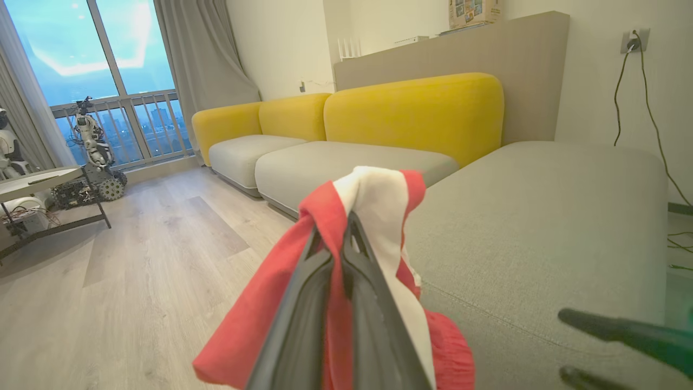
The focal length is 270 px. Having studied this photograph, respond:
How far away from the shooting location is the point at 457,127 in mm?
1202

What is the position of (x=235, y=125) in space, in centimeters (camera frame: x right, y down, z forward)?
(-115.3, -64.6, 281.3)

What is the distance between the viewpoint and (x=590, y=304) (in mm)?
367

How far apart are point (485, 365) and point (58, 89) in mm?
4249

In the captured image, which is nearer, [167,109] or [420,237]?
[420,237]

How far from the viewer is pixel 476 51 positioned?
1.300 meters

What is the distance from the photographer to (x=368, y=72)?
191.8 centimetres

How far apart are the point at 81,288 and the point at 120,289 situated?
0.811 feet

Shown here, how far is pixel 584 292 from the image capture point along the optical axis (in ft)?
1.263

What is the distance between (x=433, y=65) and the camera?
59.20 inches

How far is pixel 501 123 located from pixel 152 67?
3831 millimetres

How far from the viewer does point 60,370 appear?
77.5cm

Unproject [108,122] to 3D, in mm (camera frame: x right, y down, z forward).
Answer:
(-2777, -751, 3016)

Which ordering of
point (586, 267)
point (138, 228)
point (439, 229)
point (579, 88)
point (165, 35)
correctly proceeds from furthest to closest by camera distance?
1. point (165, 35)
2. point (138, 228)
3. point (579, 88)
4. point (439, 229)
5. point (586, 267)

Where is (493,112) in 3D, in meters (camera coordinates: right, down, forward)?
(0.678, -0.333, 1.182)

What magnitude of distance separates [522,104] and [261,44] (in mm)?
2828

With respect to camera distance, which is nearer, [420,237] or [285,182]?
[420,237]

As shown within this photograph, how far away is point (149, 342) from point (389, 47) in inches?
88.55

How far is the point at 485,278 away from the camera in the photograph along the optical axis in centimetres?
45.5

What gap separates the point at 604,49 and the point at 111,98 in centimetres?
429.5

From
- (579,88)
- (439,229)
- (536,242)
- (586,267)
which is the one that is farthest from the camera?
(579,88)

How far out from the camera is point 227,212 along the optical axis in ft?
6.103

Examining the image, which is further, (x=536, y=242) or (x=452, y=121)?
(x=452, y=121)
